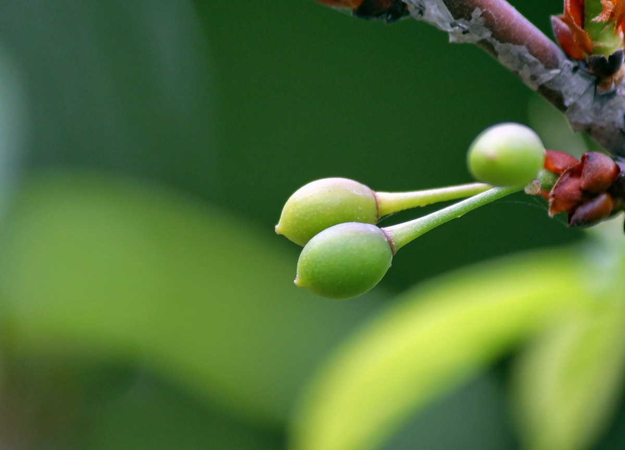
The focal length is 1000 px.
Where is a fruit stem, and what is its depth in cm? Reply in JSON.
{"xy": [441, 216], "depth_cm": 9.1}
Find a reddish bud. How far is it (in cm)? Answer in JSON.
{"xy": [565, 193], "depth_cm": 9.5}
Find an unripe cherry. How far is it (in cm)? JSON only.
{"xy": [325, 208], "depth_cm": 9.4}
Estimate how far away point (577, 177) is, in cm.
9.5
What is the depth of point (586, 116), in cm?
9.8
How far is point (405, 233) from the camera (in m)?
0.09
